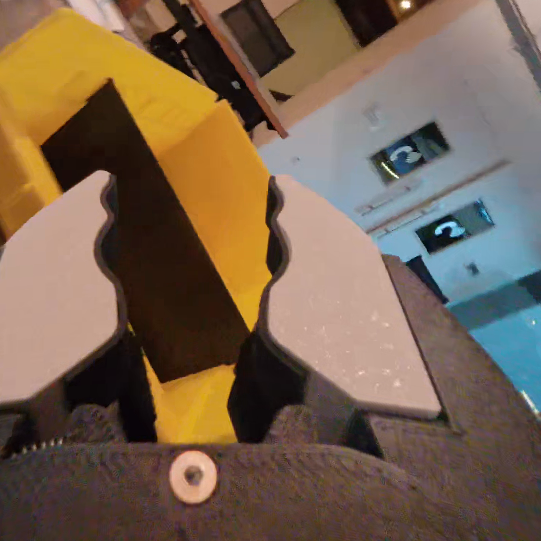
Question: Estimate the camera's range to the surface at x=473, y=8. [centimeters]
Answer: 412.8

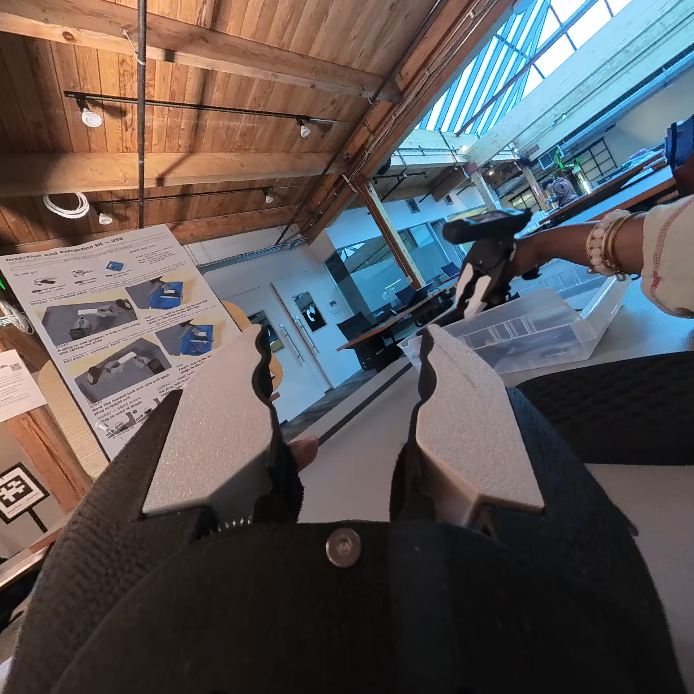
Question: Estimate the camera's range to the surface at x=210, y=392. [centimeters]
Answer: 8.7

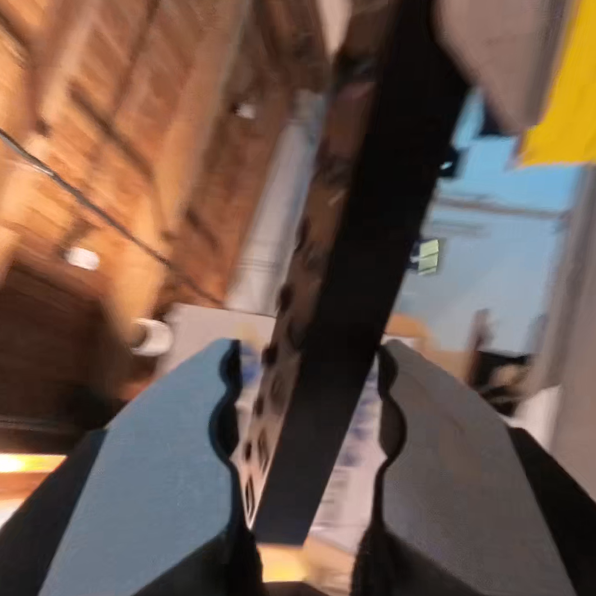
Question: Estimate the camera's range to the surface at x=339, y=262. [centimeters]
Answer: 11.3

